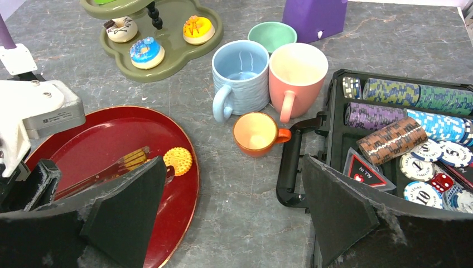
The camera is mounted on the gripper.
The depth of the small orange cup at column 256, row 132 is 0.350 m.
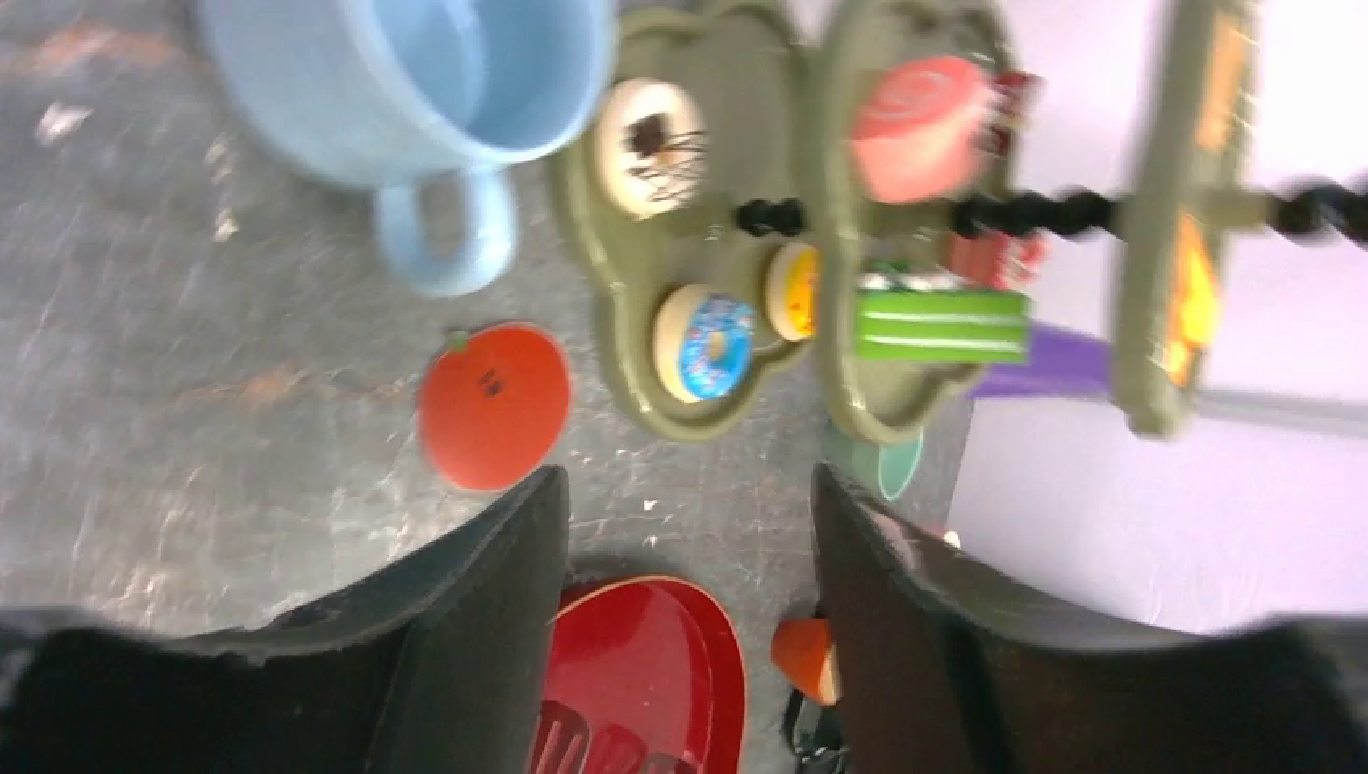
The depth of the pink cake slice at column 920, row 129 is 0.281 m.
